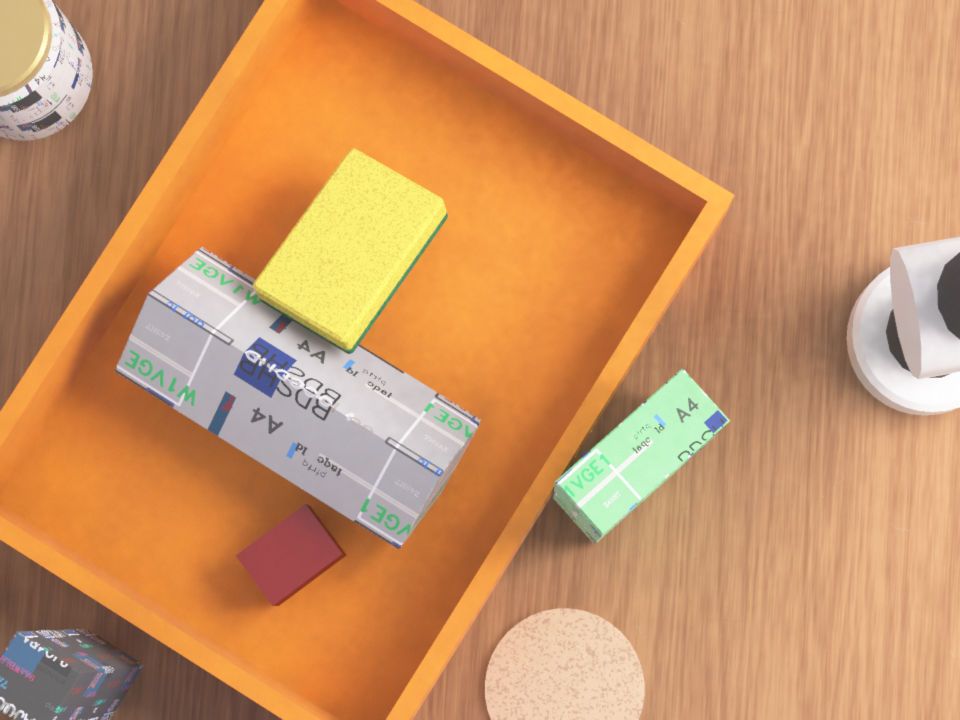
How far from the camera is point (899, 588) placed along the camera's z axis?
1447mm

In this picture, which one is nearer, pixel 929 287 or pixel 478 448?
pixel 929 287

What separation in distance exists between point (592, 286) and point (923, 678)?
313mm

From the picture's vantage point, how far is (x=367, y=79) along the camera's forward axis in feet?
4.876

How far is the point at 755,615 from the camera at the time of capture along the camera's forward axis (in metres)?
1.448

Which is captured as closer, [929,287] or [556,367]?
[929,287]

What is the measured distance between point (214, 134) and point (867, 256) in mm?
409

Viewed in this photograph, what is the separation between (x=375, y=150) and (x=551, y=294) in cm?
14.2

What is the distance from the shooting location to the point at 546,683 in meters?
1.443

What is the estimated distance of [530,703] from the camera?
56.77 inches

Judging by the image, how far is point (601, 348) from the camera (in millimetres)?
1465

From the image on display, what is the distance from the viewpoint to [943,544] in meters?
1.450

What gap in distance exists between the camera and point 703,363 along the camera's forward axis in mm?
1465

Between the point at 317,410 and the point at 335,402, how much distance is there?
0.011m

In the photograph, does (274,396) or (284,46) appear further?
(284,46)

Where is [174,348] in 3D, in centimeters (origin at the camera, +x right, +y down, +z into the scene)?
(-17.9, -0.7, 139.2)

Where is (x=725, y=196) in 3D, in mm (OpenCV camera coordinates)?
(145, -96, 1400)

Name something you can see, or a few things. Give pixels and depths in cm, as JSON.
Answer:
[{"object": "block", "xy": [291, 555], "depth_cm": 142.2}, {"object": "sponge", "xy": [351, 250], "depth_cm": 140.1}]
